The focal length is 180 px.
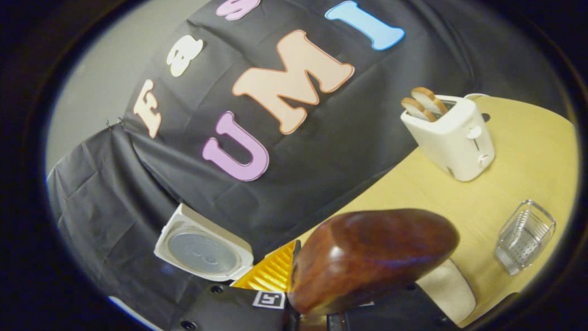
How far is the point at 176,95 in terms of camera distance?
0.67 meters

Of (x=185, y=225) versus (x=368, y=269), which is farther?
(x=185, y=225)

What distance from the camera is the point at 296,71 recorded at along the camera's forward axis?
0.59 meters

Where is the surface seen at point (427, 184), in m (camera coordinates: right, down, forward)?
(0.364, 0.056, 0.388)

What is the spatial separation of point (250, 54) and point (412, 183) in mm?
793

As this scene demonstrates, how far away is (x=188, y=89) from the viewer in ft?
2.13

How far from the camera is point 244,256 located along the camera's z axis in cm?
38.4

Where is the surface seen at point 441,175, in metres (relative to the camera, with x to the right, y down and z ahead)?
(0.398, 0.027, 0.365)

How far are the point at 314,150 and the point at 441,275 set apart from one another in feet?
2.04

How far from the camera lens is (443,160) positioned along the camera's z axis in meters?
0.32

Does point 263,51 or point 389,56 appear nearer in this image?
point 389,56

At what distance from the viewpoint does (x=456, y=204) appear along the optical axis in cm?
26.6

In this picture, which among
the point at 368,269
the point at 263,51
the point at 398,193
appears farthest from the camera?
the point at 263,51

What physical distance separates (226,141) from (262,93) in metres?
0.28

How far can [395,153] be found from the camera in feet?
2.12

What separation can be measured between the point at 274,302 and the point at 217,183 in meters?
0.83

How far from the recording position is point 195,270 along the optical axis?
0.35 metres

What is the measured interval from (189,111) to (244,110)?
291mm

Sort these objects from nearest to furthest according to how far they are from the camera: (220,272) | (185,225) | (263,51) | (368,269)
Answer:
(368,269)
(185,225)
(220,272)
(263,51)

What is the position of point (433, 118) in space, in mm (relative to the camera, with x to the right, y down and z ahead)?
(308, -125, 297)

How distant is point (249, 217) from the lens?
81.8cm

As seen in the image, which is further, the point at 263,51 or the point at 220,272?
the point at 263,51

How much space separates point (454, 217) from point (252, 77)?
31.75 inches
